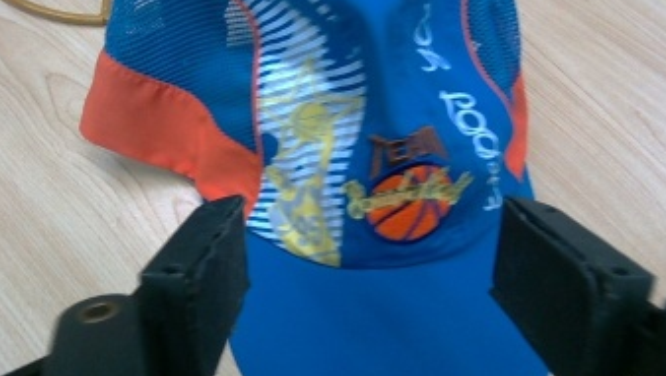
> Say the depth of pixel (140,245). Tell me briefly.
Pixel (140,245) sits about 7.5 inches away.
> Measure the straight-line distance from pixel (97,8) to pixel (87,18). Tell me briefly.
It's about 0.5 inches.
> How far from the camera would you say pixel (87,18) is? Tell me briefly.
Maybe 9.1 inches.
> Can you tell how far pixel (81,325) is from the camera? Tell me briefly.
The depth is 2.4 inches.
